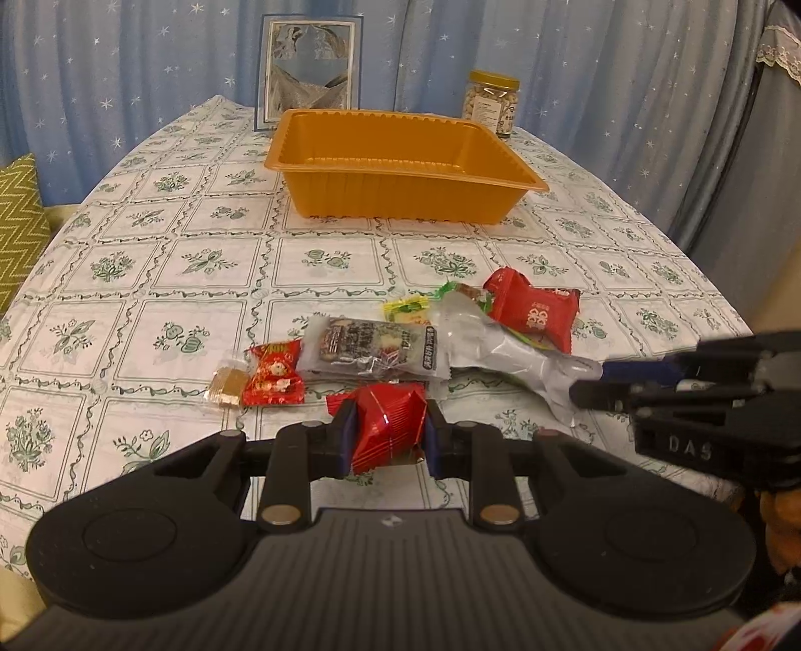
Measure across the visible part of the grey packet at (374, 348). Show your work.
Physical span ≈ 8.1 cm
Opposite edges: (301, 347), (445, 349)
Apparent span = √((445 − 301)² + (349 − 347)²) = 144 px
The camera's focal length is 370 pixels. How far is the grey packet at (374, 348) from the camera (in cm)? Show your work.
Distance = focal length × physical span / apparent span = 370 × 8.1 / 144 = 20.8 cm
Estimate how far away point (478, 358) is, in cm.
22.1
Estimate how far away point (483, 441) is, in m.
0.09
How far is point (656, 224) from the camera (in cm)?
114.3
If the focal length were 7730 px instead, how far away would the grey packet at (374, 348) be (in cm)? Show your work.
Distance = focal length × physical span / apparent span = 7730 × 8.1 / 144 = 434.8 cm
